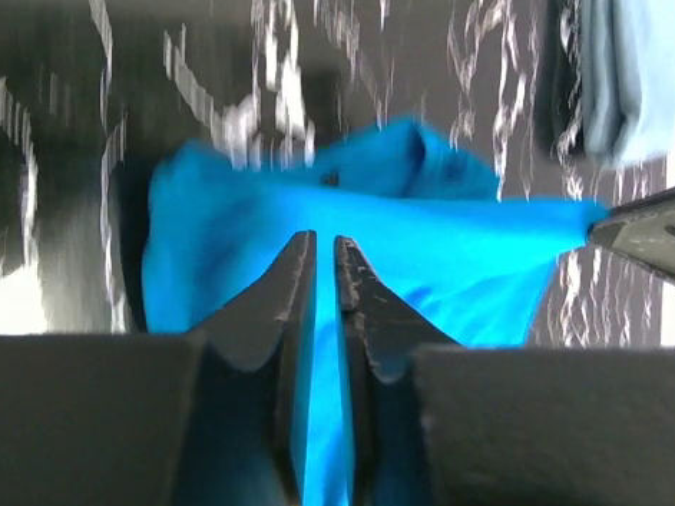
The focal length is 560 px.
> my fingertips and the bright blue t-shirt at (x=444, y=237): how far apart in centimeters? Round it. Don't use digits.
Eleven centimetres.
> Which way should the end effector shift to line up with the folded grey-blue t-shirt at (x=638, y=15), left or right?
Right.
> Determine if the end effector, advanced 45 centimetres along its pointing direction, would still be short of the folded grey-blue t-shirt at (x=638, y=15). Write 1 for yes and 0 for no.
0
